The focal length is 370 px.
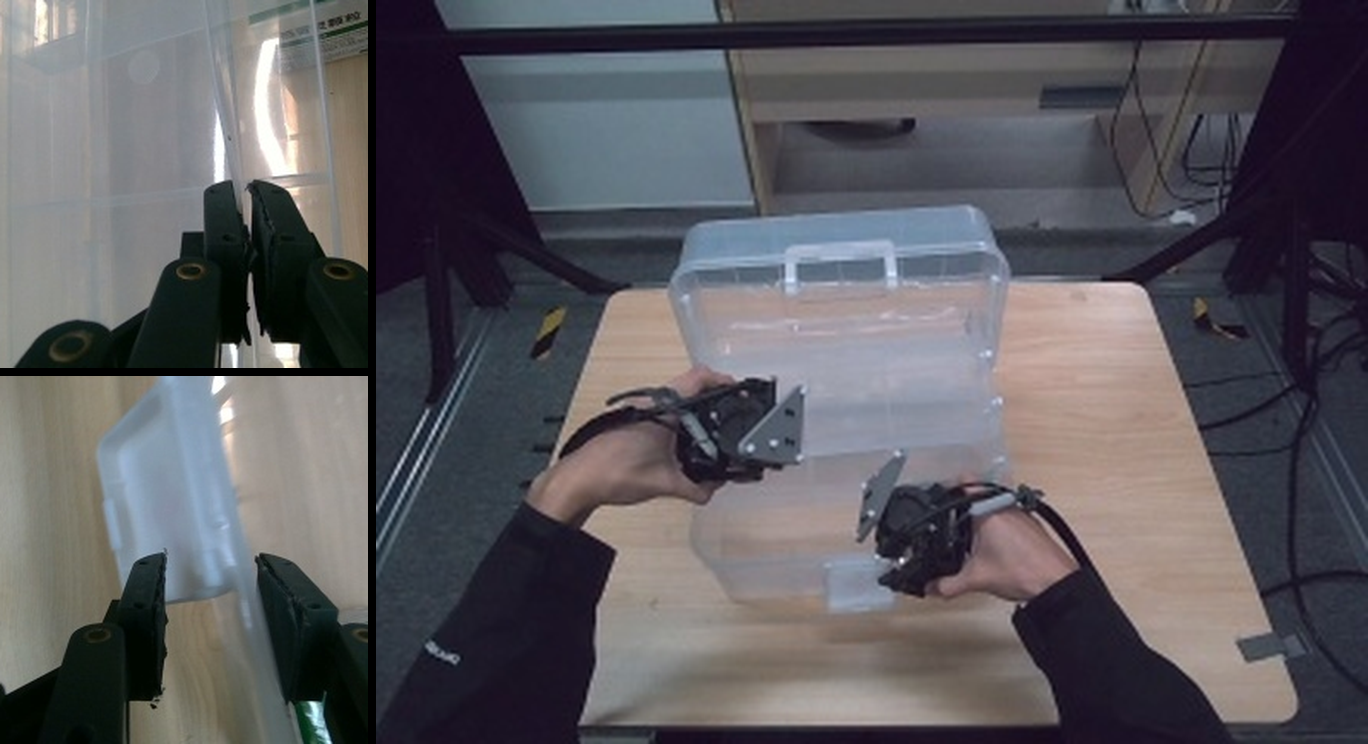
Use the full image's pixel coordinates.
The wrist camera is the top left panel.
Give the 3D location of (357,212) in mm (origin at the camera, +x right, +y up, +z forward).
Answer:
(120, -20, 251)

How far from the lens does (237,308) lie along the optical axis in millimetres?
82

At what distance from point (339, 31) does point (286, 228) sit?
7.24 inches

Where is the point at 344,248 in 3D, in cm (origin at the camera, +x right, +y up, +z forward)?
(11.3, -4.6, 25.2)

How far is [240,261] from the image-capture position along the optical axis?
0.082 meters

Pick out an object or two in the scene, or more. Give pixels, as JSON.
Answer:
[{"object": "box", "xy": [231, 158]}]

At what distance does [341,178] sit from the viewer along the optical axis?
10.15 inches

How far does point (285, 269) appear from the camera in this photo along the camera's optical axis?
0.079 metres

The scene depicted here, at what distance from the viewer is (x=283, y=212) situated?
9.2cm

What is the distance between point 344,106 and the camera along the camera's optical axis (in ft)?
0.855

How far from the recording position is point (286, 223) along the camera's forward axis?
0.287 feet

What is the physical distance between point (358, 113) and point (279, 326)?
0.218 metres

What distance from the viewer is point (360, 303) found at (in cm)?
6.2

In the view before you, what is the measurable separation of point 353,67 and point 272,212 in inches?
8.46
